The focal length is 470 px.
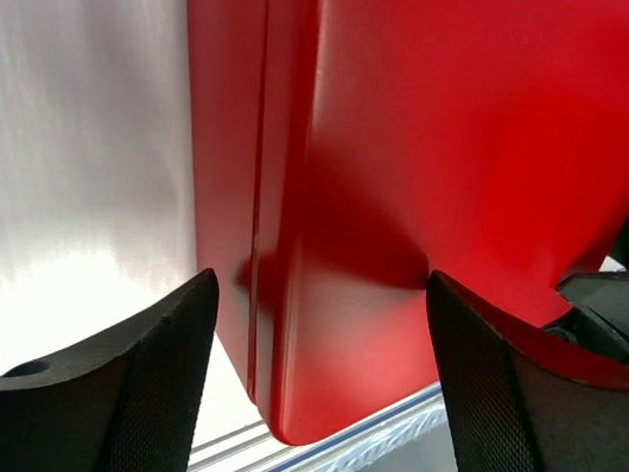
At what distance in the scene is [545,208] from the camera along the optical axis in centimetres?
16.5

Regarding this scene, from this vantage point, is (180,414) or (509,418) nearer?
(509,418)

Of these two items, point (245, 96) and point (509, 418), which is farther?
point (245, 96)

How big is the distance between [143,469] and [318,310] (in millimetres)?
56

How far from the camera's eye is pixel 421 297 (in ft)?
0.494

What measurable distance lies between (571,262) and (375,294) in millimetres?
119

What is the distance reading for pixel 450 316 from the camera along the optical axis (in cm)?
11.9

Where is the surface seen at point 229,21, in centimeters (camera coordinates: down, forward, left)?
(-5.0, 10.8, 2.0)

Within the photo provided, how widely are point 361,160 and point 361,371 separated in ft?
0.259

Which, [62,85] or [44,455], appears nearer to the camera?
[44,455]

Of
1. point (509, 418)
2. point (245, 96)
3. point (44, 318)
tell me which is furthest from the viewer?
point (44, 318)

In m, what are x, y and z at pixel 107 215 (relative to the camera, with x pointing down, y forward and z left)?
(-0.007, 0.156, 0.068)

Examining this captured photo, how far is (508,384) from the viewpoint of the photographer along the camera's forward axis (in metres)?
0.082

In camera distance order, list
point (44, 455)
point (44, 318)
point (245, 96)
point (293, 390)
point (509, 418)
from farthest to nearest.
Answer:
point (44, 318)
point (293, 390)
point (245, 96)
point (509, 418)
point (44, 455)

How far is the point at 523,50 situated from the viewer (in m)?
0.115

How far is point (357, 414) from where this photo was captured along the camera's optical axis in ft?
0.552

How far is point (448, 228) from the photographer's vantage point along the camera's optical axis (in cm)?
13.8

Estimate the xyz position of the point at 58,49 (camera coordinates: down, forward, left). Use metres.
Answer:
(-0.049, 0.122, 0.067)

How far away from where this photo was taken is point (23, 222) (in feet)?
0.470

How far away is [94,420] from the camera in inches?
2.75

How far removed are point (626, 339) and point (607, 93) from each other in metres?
0.119

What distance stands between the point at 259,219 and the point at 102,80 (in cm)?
6.2

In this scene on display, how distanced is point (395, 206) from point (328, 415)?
7.9cm
